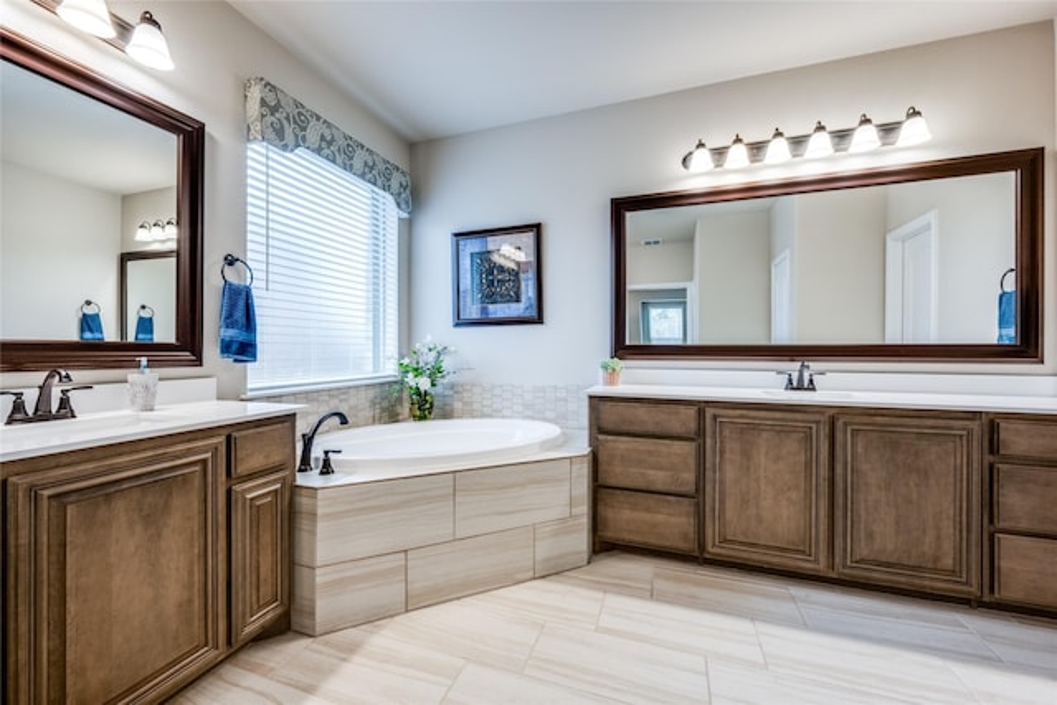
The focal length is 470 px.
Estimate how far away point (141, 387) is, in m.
1.633
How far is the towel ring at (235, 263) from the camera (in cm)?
211.9
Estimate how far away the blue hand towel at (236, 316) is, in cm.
205.1
